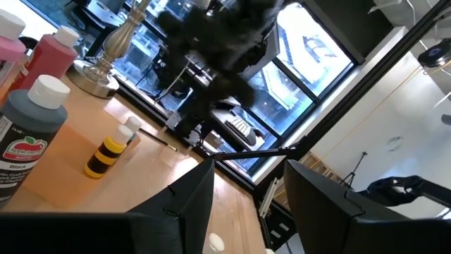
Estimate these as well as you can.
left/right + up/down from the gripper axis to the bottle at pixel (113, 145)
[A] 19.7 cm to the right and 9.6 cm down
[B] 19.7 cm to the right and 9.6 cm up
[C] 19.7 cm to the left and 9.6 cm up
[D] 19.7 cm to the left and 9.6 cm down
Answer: [D] 19.7 cm to the left and 9.6 cm down
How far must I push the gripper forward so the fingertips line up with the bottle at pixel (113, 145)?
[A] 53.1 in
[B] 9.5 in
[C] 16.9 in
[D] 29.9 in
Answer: [B] 9.5 in
